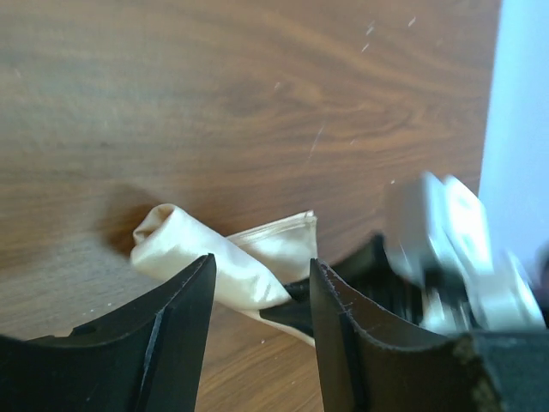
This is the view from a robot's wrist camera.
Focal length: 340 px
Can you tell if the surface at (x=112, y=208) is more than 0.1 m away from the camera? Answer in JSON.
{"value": true}
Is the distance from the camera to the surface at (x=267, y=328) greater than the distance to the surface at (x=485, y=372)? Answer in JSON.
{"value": true}
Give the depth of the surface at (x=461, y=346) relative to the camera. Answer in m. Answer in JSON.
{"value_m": 0.034}
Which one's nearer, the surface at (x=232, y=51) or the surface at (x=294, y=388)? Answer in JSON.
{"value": "surface at (x=232, y=51)"}
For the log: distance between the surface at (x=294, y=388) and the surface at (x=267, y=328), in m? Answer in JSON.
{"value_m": 0.095}
